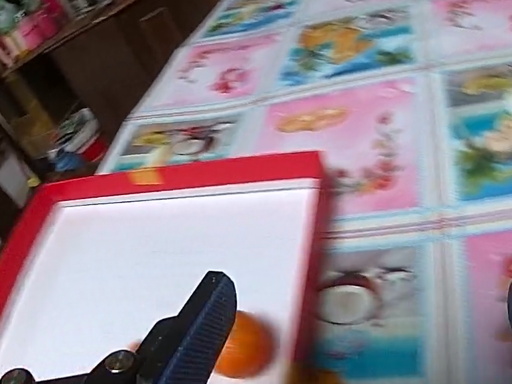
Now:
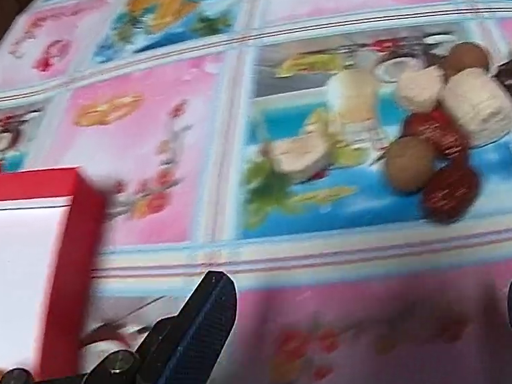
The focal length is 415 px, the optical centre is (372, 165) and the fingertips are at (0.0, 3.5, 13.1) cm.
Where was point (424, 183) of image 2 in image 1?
out of view
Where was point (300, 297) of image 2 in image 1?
out of view
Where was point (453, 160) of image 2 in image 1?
out of view
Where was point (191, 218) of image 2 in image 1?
[417, 191]
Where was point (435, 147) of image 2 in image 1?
out of view
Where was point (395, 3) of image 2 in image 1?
out of view
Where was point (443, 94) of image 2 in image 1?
out of view
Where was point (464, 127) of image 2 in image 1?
out of view
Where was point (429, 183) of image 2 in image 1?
out of view
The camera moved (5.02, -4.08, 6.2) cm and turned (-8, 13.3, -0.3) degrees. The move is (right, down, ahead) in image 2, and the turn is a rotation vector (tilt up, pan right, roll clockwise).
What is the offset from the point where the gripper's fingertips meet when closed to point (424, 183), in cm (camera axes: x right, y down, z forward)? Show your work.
Match in image 1: out of view, so can't triangulate
Depth by eye ≈ 15.7 cm
Right of the camera = (x − centre x) × depth ÷ focal length = (424 − 372) × 15.7 ÷ 415 = 2.0 cm
Down from the camera = (y − centre y) × depth ÷ focal length = (183 − 165) × 15.7 ÷ 415 = 0.7 cm
Offset = (right, down, depth) − fingertips = (2.0, 0.7, 15.7) − (0.0, 3.5, 13.1) = (2.0, -2.8, 2.6) cm
Between the fingers? no
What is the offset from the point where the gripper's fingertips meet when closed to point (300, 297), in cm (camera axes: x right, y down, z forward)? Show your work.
Match in image 1: out of view, so can't triangulate
Depth by eye ≈ 14.3 cm
Right of the camera ≈ -2.6 cm
Down from the camera ≈ 4.8 cm
Offset = (right, down, depth) − fingertips = (-2.6, 4.8, 14.3) − (0.0, 3.5, 13.1) = (-2.6, 1.3, 1.2) cm
Between the fingers? maybe
